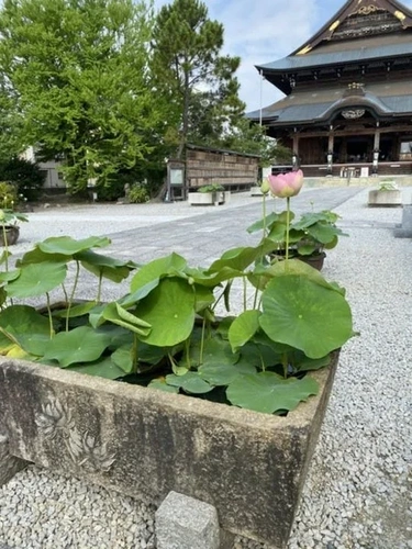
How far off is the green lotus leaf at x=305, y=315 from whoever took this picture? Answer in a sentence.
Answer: It's roughly 1.99 metres from the lens.
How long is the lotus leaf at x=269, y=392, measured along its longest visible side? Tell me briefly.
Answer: Roughly 0.31 metres at its longest.
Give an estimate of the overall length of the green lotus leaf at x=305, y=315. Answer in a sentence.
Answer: It's about 0.34 metres long.
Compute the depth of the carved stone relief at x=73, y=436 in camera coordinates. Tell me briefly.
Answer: About 1.99 metres.
